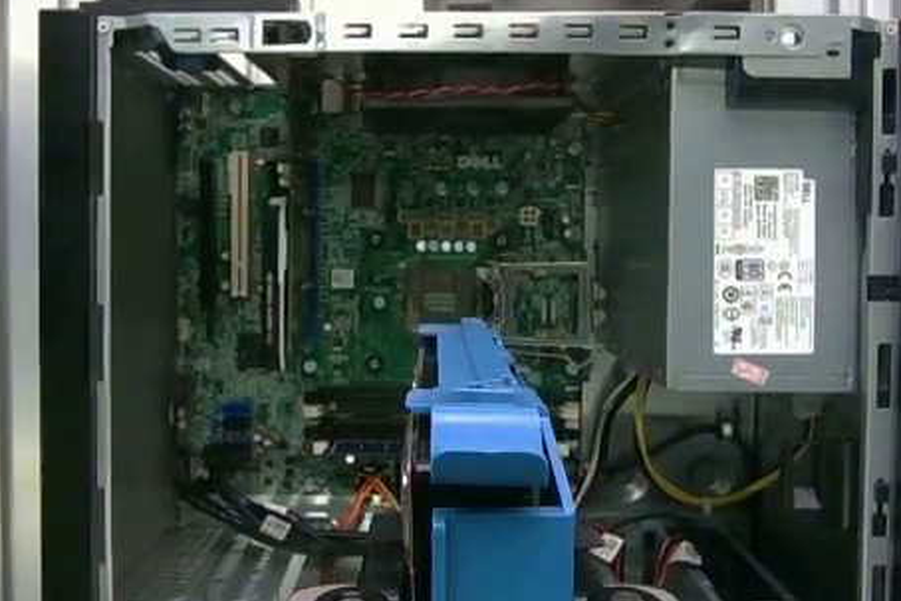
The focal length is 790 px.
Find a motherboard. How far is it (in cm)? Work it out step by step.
Location: (338, 233)
Edges: (180, 283), (595, 286)
Apparent size = √((595 − 180)² + (286 − 283)²) = 415 px
Real size ≈ 24.5 cm
Depth = focal length × real size / apparent size = 790 × 24.5 / 415 = 46.6 cm
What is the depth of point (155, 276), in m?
0.421
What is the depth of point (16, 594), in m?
0.497
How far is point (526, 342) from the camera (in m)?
0.461
